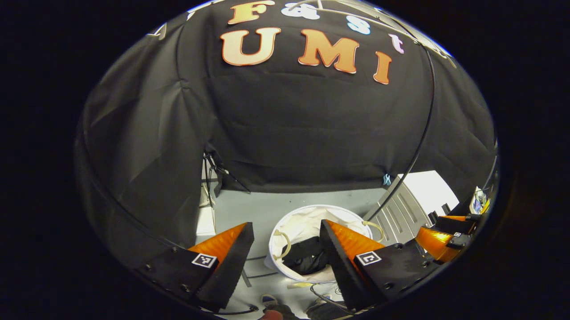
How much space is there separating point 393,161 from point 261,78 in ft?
4.040

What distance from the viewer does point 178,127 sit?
0.627 metres

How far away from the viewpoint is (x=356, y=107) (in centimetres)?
71.8

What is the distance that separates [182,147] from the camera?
0.693 m

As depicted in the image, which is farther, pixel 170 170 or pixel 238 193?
pixel 238 193

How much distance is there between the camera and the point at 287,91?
0.680 metres

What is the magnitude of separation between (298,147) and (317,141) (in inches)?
5.31

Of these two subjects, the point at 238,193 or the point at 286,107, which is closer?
the point at 286,107

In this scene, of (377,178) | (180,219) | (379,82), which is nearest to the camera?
(379,82)

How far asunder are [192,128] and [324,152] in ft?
2.964

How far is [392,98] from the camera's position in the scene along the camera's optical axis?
2.072 ft

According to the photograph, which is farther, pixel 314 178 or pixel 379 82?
pixel 314 178

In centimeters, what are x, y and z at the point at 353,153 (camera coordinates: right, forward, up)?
(50.5, 95.7, 7.6)

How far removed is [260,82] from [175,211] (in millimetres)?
1027

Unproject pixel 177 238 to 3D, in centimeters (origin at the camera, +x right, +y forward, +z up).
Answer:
(-76.3, 65.0, -62.3)

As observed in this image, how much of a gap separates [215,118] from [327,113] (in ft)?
2.262

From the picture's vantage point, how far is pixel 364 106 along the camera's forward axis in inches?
27.79

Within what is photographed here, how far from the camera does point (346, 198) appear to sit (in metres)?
1.268

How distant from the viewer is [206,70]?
1.856ft

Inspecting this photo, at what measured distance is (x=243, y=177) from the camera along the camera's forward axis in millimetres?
1184

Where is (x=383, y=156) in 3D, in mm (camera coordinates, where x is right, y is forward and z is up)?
(800, 955, 51)

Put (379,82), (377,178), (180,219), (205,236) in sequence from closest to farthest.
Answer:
(379,82) < (180,219) < (205,236) < (377,178)

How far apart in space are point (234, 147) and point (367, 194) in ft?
4.492
